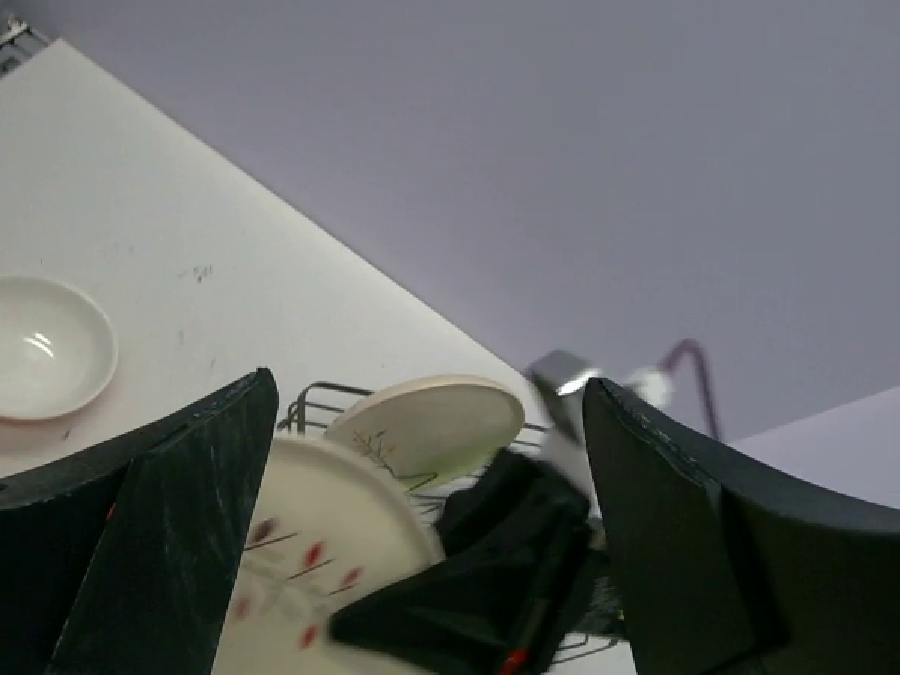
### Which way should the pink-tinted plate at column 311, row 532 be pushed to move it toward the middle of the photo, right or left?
right

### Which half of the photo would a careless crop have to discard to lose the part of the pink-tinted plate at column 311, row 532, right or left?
left

